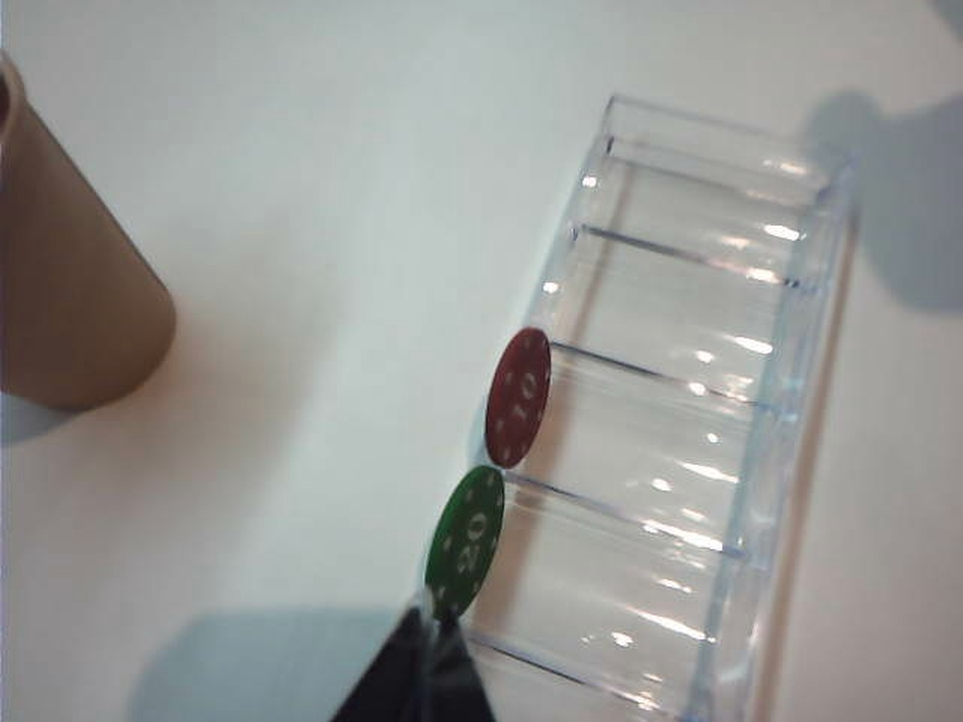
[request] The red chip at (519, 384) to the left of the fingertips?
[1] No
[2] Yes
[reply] 1
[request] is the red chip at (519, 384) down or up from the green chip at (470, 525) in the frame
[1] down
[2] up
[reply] 2
